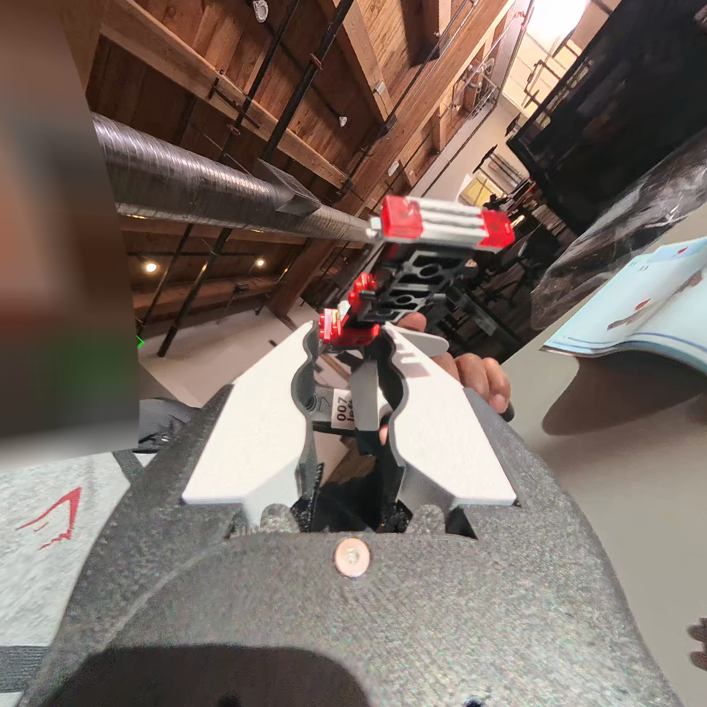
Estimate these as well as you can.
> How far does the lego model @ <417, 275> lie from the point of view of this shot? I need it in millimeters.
86 millimeters
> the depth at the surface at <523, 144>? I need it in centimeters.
109.1 centimeters
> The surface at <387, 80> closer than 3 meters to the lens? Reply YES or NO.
NO
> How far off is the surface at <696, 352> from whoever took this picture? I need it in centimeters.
16.0 centimeters
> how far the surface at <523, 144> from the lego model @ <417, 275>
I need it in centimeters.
138.9 centimeters
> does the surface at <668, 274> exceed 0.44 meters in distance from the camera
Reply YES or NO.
NO
